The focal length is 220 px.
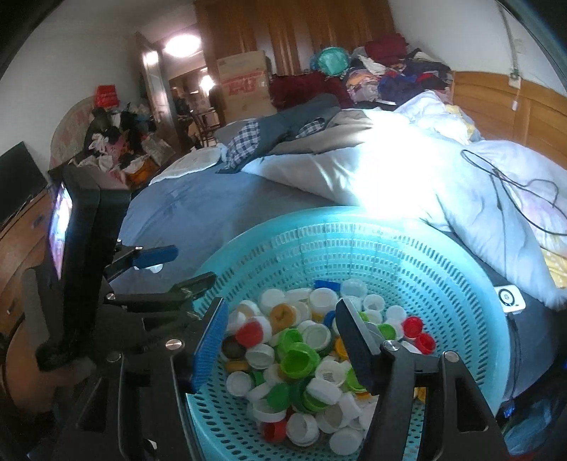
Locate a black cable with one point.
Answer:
(510, 198)

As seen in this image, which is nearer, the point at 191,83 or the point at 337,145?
the point at 337,145

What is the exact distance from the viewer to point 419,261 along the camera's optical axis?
0.26 metres

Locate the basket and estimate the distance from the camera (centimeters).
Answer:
[406, 255], 27.1 centimeters

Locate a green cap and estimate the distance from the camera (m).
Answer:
(299, 359), 0.198 m

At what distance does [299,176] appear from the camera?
2.097 ft

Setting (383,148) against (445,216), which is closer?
(445,216)

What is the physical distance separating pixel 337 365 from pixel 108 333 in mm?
201

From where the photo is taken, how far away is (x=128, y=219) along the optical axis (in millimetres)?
683

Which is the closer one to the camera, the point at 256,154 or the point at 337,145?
the point at 337,145

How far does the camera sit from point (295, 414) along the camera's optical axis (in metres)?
0.16

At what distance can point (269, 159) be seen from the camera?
77.1 centimetres

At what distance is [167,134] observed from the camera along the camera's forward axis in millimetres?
2059

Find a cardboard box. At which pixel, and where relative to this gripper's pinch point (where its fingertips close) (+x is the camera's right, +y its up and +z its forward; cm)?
(244, 84), offset (-27.8, 131.5, 126.0)

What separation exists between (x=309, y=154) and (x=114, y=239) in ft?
2.39

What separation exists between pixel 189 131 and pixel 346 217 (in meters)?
3.42

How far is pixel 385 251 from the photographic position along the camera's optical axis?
0.959 ft

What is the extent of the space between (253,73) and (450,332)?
1918 mm

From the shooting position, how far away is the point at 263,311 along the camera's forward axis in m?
0.27

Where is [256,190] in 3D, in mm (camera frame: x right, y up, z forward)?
(-70, 170, 671)

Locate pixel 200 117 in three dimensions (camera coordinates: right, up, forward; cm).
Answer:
(-149.4, 241.4, 343.0)
